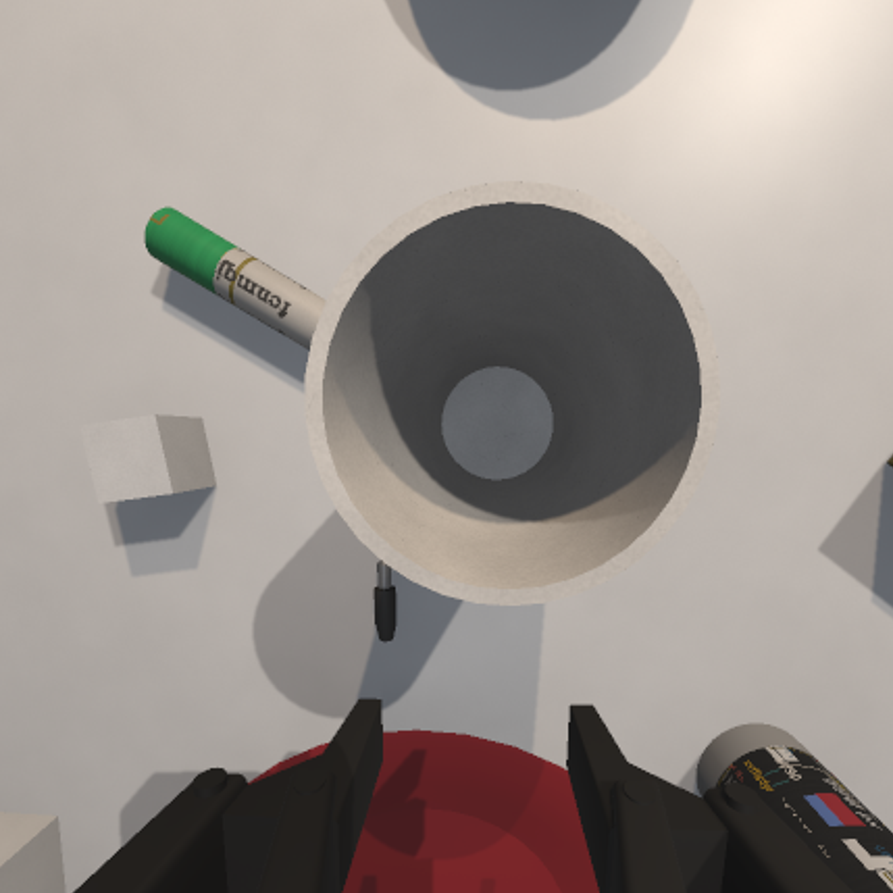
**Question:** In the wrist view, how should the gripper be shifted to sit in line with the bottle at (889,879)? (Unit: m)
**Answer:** 0.111 right and 0.056 down

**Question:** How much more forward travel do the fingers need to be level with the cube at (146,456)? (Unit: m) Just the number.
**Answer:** 0.069

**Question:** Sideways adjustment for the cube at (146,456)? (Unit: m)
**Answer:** 0.112 left

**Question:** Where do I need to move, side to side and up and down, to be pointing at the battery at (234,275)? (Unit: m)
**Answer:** 0.082 left and 0.114 up

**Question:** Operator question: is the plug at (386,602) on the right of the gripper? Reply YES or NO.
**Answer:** NO.

